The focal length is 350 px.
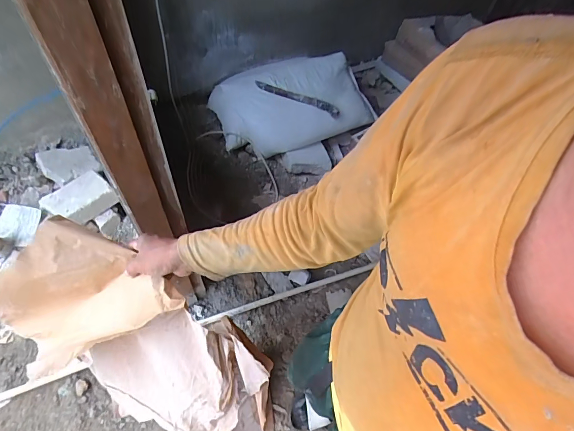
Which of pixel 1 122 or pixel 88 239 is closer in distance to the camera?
pixel 88 239

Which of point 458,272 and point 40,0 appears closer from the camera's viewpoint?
point 458,272

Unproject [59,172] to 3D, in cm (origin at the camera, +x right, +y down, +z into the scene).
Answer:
(-92.9, -17.5, 145.1)

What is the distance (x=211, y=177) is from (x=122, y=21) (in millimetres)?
1131

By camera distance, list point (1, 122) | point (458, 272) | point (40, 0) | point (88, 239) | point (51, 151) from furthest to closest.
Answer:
point (51, 151), point (1, 122), point (88, 239), point (40, 0), point (458, 272)

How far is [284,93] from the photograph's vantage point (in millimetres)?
1531

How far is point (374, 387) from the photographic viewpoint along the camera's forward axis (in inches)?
13.25

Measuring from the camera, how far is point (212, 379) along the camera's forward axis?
51.5 cm

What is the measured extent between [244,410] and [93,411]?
0.47m

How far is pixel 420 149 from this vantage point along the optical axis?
0.812ft

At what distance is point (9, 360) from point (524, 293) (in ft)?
4.93

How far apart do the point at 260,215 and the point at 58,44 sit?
31.3 centimetres

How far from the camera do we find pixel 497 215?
201 millimetres

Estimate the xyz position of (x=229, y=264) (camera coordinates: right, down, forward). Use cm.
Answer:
(-7.8, 6.6, 47.7)

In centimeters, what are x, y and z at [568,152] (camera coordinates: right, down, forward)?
(14.2, -3.2, 17.9)

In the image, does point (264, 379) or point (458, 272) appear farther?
point (264, 379)

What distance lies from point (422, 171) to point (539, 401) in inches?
5.81

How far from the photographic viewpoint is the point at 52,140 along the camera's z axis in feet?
4.97

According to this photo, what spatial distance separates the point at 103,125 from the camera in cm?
53.5

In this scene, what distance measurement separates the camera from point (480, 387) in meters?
0.22

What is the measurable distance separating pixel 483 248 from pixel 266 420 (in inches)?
43.62

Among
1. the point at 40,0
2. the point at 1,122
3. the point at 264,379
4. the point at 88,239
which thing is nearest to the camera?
the point at 40,0

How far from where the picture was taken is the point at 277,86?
5.006 ft
